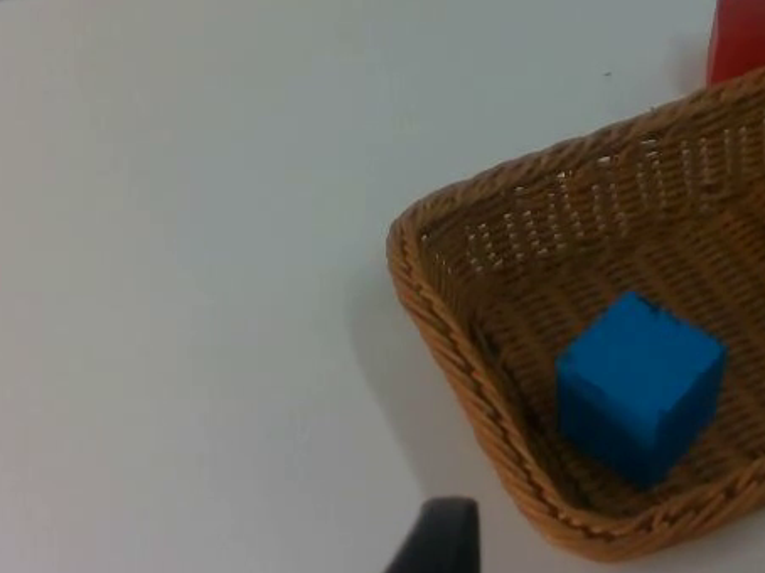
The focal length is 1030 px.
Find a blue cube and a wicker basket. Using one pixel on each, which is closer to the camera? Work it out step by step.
Blue cube: pixel (641, 374), depth ≈ 40.1 cm
Wicker basket: pixel (681, 204), depth ≈ 52.0 cm
Depths: 40.1 < 52.0
Answer: blue cube
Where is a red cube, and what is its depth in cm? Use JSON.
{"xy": [760, 19], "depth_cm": 56.7}
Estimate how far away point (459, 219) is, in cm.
46.4
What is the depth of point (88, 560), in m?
0.420
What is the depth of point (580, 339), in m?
0.412
